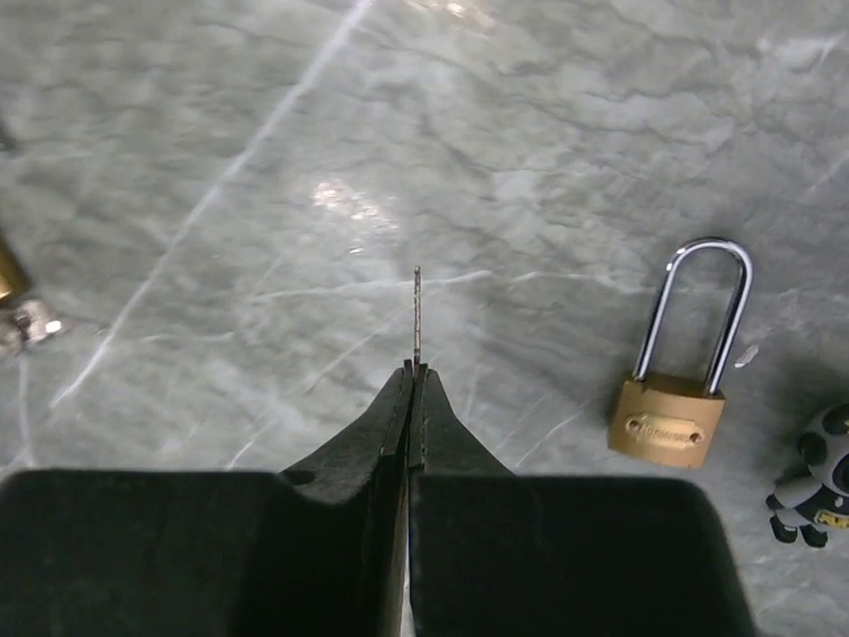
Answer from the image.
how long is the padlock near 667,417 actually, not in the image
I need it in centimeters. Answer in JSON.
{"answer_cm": 7}
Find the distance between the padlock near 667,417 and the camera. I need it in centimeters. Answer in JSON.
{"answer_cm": 16}
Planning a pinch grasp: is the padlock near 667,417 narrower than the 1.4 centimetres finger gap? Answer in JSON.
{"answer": false}
